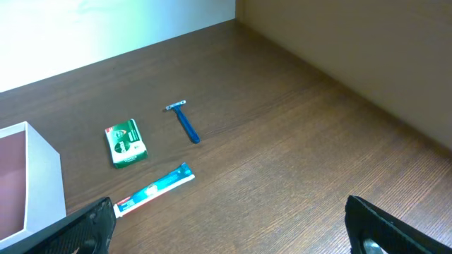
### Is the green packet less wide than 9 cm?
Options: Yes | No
Yes

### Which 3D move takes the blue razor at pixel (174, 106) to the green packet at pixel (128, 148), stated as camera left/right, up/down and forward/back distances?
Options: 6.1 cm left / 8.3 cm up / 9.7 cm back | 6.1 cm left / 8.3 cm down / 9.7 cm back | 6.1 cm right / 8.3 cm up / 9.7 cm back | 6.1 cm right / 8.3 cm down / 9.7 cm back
6.1 cm left / 8.3 cm down / 9.7 cm back

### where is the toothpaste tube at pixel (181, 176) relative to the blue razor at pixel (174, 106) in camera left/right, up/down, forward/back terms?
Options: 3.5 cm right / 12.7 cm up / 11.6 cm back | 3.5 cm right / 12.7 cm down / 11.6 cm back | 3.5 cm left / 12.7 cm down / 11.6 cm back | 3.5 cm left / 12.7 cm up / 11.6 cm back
3.5 cm right / 12.7 cm down / 11.6 cm back

